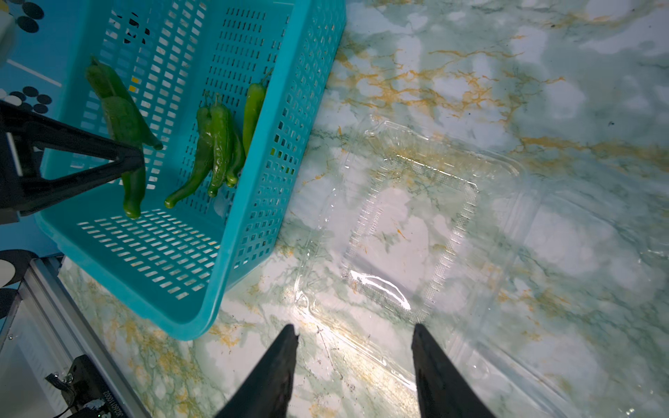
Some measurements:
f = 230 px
the surface at (582, 146) depth from viewpoint: 19.4 cm.
the surface at (182, 59) to the surface at (459, 60) straight line: 34.9 cm.
closer: the surface at (182, 59) or the surface at (283, 160): The surface at (283, 160).
d(the surface at (164, 280), the surface at (582, 146)): 38.0 cm.
the surface at (182, 278) observed depth: 22.2 cm.
the surface at (164, 280) depth value: 21.4 cm.
the surface at (459, 60) depth (from camera): 22.8 cm.
the surface at (575, 90) depth value: 19.8 cm.
